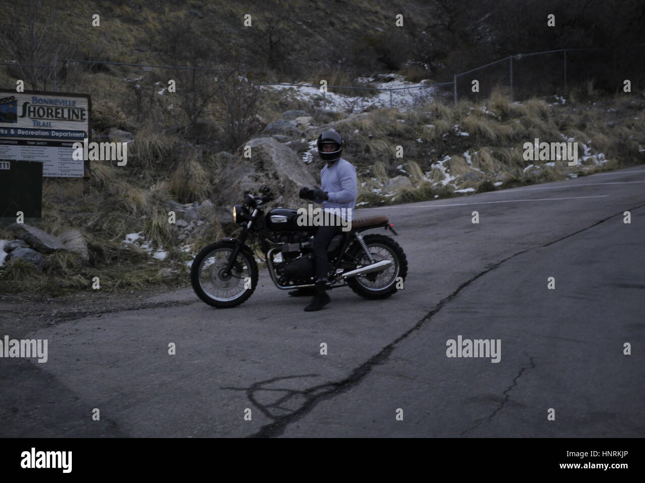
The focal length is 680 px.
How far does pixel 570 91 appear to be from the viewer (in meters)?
28.1

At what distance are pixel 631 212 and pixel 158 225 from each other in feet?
29.0

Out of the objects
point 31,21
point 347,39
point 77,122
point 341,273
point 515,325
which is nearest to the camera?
point 515,325

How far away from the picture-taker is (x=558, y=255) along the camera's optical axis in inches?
381

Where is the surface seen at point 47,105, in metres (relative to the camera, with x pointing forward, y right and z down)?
(14.10, -5.73, -2.83)

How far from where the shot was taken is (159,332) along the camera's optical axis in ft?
22.1

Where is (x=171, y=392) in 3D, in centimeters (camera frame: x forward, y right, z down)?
(494, -111, 110)

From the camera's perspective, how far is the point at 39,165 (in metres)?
11.4

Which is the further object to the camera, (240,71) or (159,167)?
(240,71)

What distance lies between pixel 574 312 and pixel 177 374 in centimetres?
401

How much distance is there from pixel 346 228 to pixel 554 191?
10.3 m

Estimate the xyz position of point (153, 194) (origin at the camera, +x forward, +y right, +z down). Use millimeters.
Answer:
(14064, -3513, -984)

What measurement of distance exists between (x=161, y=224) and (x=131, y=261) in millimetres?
1445

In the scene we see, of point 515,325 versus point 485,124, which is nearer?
point 515,325

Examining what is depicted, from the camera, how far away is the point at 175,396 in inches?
191

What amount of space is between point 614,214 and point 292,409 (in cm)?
1011

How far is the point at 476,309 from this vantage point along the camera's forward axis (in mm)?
7121

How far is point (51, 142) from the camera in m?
14.2

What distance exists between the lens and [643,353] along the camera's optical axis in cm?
551

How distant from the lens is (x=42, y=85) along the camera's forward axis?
18.0m

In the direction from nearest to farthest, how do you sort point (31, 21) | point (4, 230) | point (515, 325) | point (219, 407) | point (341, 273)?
point (219, 407) < point (515, 325) < point (341, 273) < point (4, 230) < point (31, 21)

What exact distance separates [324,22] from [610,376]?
42.6 meters

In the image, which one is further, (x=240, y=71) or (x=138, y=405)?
(x=240, y=71)
